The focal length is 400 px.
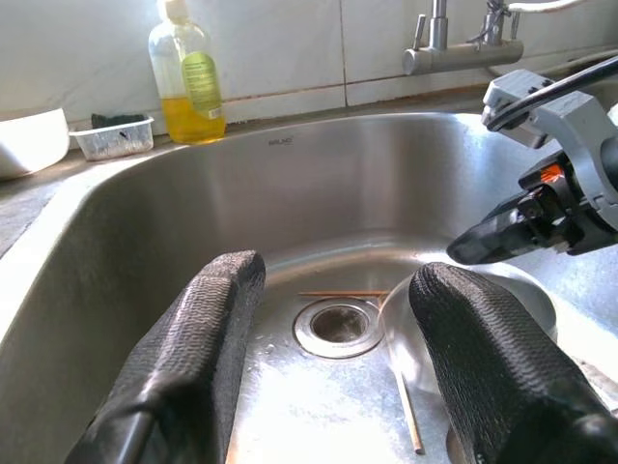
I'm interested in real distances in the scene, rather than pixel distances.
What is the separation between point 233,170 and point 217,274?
411mm

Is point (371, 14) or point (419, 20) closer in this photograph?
point (419, 20)

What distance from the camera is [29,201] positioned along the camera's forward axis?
315 millimetres

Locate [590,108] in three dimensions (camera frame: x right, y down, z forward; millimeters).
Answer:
(146, -64, 202)

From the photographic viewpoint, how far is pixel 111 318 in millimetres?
277

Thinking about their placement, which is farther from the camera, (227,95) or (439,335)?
(227,95)

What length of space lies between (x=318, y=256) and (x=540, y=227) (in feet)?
1.127

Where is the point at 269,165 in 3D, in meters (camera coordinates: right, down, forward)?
(-0.050, -0.083, 0.491)

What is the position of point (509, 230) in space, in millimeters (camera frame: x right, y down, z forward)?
(122, -1, 237)

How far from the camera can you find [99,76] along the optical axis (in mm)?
447

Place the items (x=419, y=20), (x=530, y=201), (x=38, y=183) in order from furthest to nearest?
(x=419, y=20), (x=38, y=183), (x=530, y=201)

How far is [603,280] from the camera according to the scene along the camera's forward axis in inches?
13.86

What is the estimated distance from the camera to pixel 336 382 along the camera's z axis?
14.89 inches

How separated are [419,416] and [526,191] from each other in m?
0.210

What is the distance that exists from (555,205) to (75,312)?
28.2cm

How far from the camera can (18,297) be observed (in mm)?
185

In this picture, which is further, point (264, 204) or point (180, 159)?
point (264, 204)

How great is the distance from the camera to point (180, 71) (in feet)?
1.362

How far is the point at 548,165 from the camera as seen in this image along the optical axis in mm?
227

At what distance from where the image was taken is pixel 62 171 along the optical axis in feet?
1.264

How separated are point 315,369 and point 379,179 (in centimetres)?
25.9

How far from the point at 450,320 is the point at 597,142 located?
6.99 inches

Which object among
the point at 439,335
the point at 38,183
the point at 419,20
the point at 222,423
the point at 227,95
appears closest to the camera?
the point at 222,423
